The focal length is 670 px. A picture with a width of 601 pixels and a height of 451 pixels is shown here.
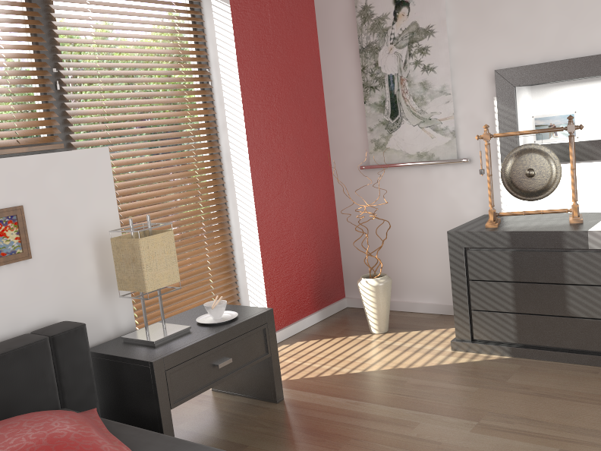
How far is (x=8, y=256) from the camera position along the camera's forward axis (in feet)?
7.91

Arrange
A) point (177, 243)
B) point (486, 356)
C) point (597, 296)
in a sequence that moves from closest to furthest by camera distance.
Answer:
point (597, 296), point (486, 356), point (177, 243)

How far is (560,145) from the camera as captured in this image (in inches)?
136

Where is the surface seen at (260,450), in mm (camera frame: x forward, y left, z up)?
(2545, 151, -853)

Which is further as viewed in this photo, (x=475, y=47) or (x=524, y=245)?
(x=475, y=47)

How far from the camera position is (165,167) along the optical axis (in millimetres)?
3483

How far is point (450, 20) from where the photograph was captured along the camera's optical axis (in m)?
3.69

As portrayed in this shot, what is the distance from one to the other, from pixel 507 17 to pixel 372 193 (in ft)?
4.15

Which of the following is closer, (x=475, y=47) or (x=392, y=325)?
(x=475, y=47)

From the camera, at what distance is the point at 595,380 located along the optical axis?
2.85m

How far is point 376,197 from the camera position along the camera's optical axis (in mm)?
4161

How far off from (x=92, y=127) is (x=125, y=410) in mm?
1292

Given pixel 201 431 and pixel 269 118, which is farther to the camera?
pixel 269 118

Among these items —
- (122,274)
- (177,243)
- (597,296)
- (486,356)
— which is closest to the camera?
(122,274)

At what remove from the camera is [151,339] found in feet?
8.53

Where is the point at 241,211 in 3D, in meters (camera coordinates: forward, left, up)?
(3.76, 0.33, 0.08)

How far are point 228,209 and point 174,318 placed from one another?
100 centimetres

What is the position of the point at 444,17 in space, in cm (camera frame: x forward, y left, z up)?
(369, -78, 113)

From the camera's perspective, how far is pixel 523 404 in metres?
2.70

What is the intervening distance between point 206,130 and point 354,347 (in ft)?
4.66

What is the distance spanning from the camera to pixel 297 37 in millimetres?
4027

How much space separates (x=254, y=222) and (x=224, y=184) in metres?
0.29

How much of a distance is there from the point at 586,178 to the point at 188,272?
6.88 ft
